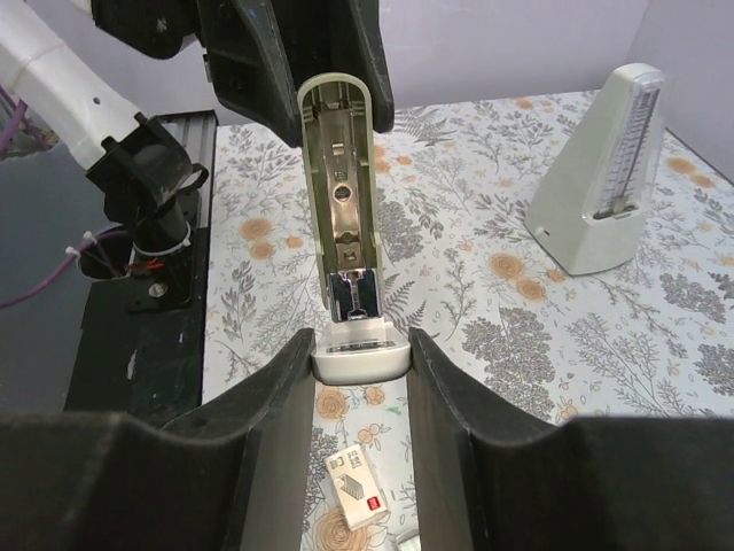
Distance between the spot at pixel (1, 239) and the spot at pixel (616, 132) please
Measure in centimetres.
70.1
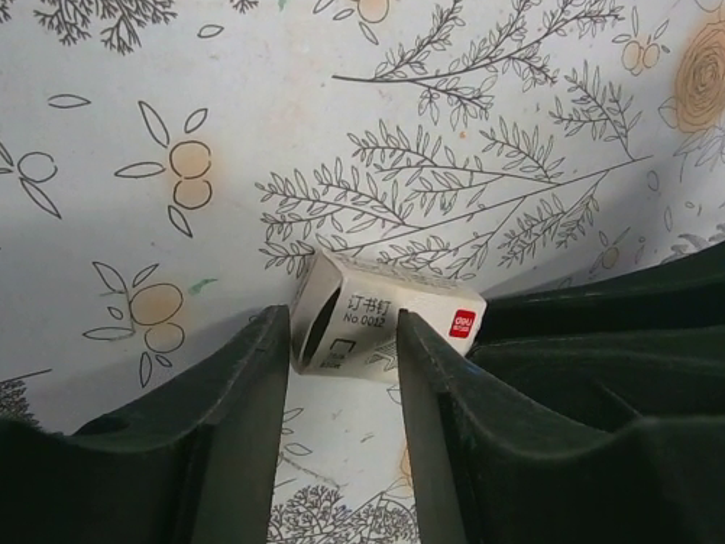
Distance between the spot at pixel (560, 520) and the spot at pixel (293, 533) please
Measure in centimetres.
16.5
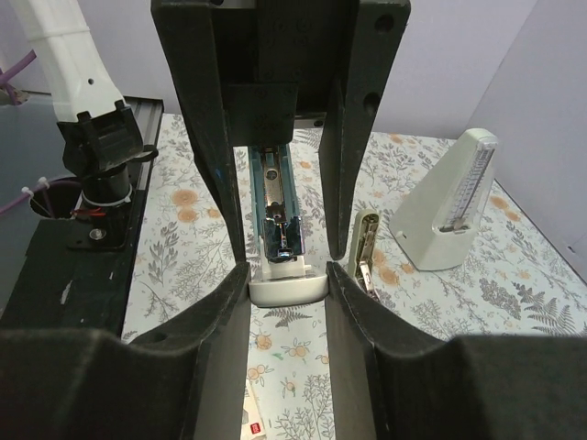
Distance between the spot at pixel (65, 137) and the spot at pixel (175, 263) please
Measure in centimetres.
19.7
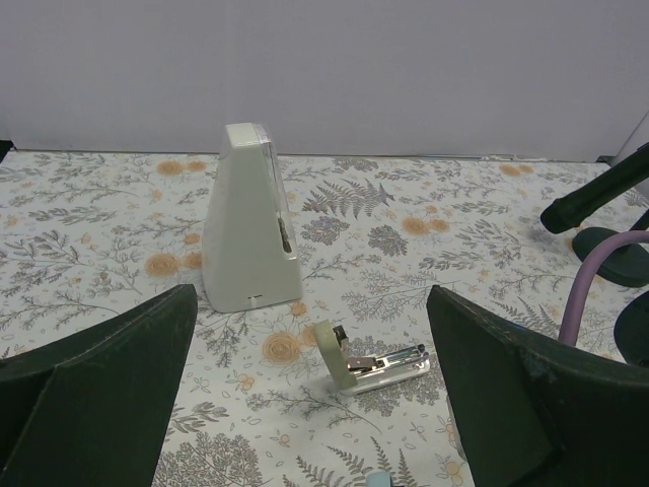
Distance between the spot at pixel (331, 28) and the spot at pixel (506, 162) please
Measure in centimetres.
42.6
